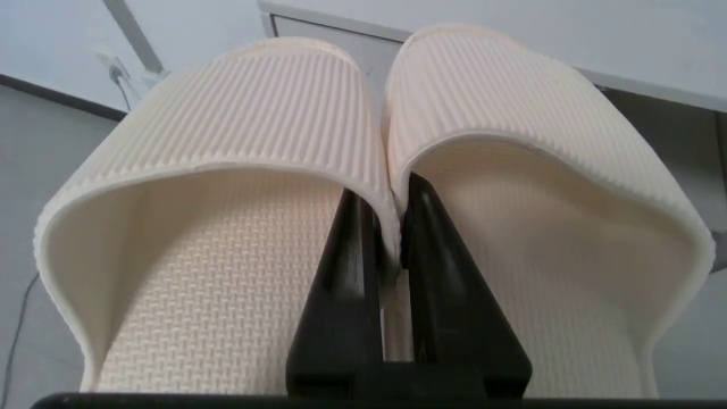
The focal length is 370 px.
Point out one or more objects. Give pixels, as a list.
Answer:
- cream slippers [228,159]

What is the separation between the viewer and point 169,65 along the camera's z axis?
707mm

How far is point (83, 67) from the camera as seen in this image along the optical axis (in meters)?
0.792

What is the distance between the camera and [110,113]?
0.911 m

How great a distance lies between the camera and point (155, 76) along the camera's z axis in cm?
74.8

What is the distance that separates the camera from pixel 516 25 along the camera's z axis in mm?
360

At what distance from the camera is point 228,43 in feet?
2.051

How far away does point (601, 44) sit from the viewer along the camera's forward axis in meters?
0.336
